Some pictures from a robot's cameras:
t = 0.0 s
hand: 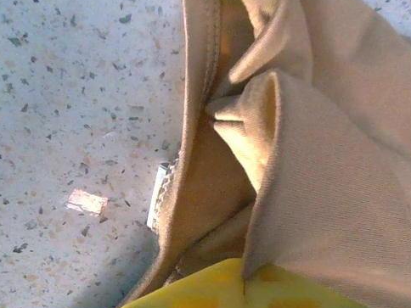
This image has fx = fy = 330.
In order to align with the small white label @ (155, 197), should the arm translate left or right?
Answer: Easy: left.
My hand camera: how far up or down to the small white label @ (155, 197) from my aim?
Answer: Jog 0.2cm up.
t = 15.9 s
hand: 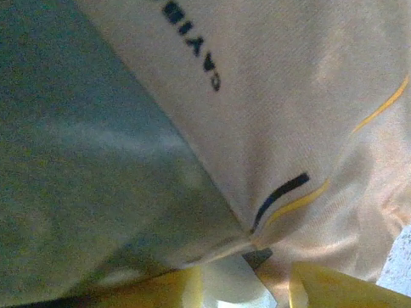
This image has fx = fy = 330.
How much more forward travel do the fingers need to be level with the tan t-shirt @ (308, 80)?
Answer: Roughly 1.3cm ahead of the tips.
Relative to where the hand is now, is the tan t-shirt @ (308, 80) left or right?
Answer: I'm going with right.
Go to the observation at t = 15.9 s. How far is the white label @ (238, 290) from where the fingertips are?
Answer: The fingertips are 0.7cm from the white label @ (238, 290).
